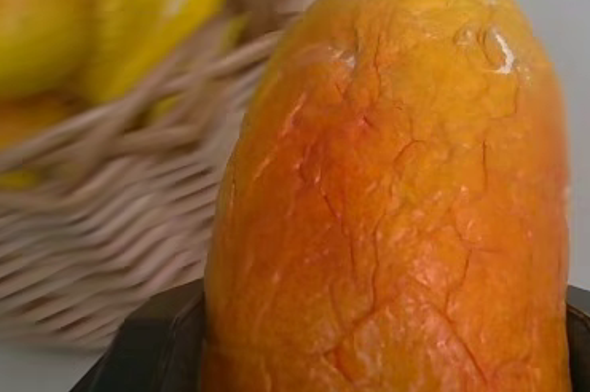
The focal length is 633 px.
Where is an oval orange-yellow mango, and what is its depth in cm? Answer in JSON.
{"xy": [389, 289], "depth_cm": 6.6}
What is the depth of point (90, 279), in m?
0.168
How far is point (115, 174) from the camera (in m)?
0.139
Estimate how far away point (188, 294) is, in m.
0.080
